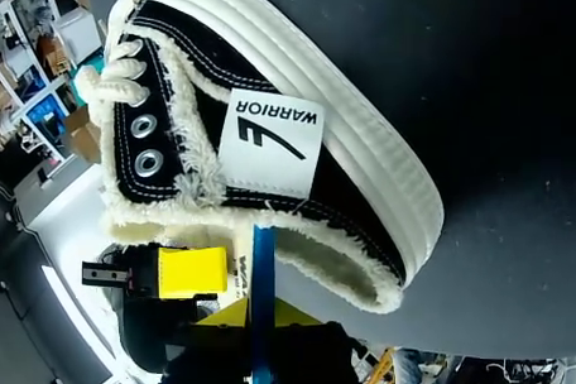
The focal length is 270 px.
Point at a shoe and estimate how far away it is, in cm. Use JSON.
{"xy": [193, 38], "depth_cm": 10.2}
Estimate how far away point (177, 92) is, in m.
0.098
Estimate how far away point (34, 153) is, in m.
2.579
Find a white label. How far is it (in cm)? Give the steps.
Location: (269, 150)
Opposite edges: (221, 135), (318, 151)
Apparent size = sqrt((318 - 221)^2 + (151 - 135)^2) = 98 px
True size: about 3.3 cm
Depth = focal length * true size / apparent size = 270 * 3.3 / 98 = 9.1 cm
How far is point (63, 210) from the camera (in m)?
2.912
